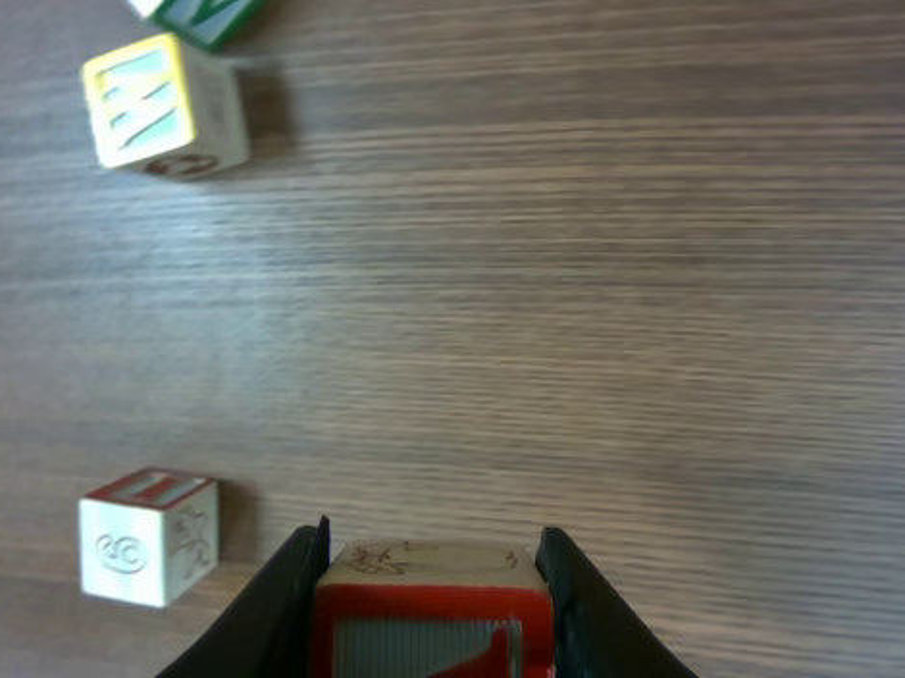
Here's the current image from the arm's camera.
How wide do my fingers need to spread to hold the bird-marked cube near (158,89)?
about 42 millimetres

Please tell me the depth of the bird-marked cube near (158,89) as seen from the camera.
about 167 millimetres

